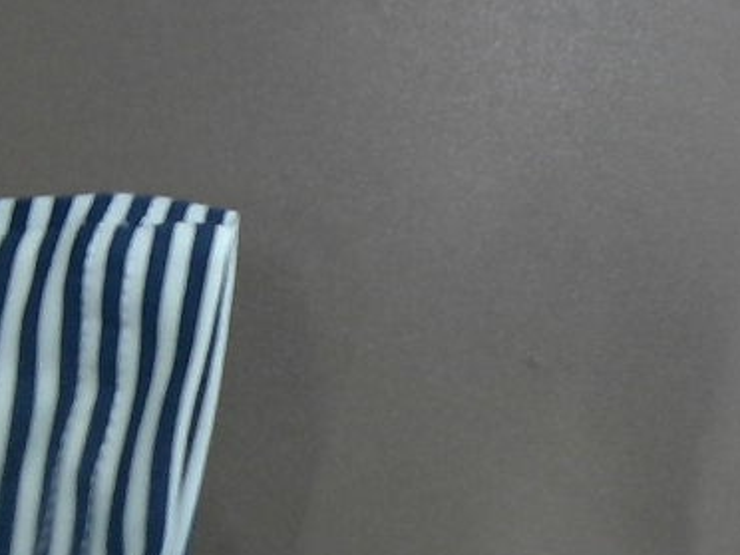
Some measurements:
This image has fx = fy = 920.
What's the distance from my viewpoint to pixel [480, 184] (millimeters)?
I'd estimate 180 millimeters.
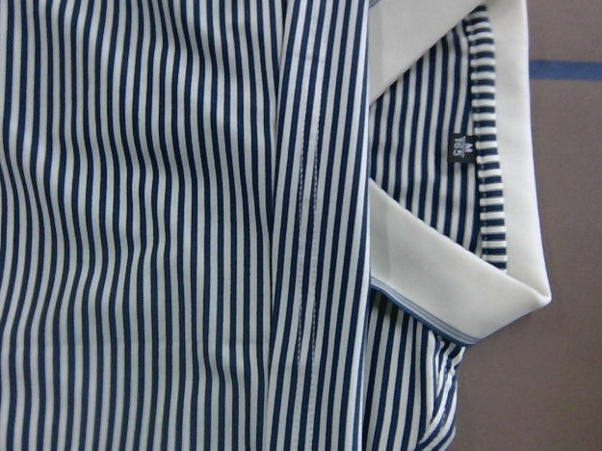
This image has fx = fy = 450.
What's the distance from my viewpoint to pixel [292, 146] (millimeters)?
I'd estimate 204 millimeters.
